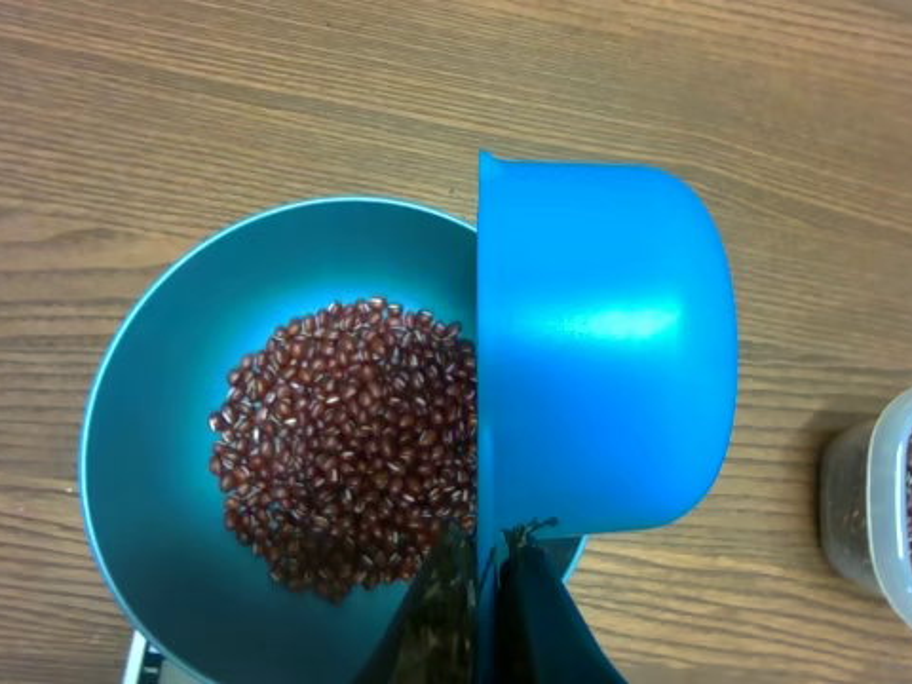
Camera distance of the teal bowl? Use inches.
8.0
